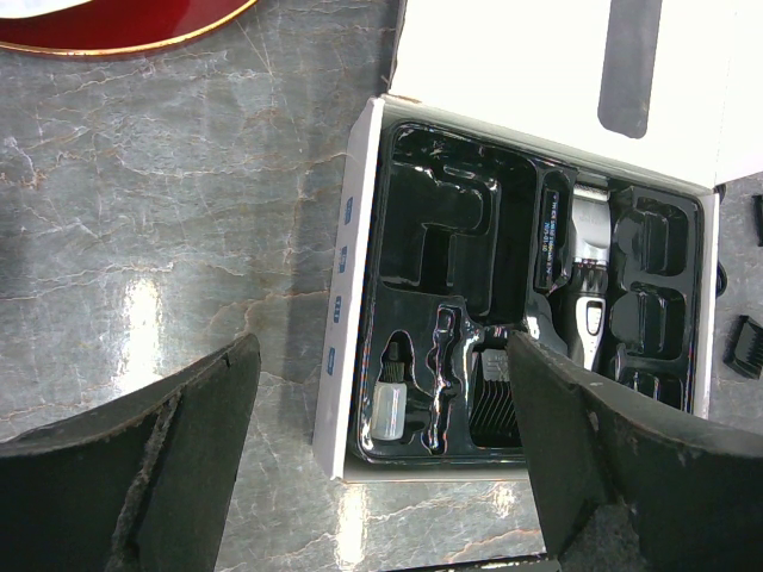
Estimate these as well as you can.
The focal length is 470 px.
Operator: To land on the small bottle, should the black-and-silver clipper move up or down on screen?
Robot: down
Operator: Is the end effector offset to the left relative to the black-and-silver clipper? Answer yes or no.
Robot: Yes.
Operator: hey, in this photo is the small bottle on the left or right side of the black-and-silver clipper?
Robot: left
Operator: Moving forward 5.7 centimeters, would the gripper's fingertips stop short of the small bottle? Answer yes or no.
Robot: No.
